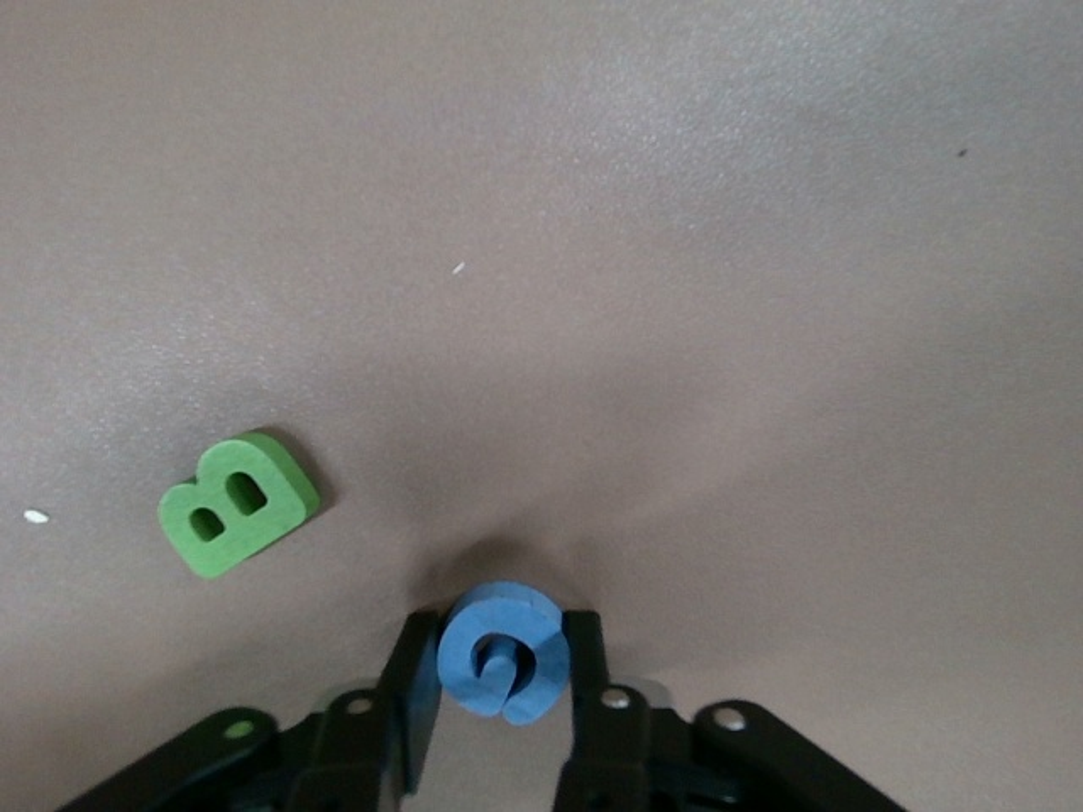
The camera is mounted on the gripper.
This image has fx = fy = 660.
Query: Width of the green small letter please. Report lengths in m.
Result: Close to 0.03 m.
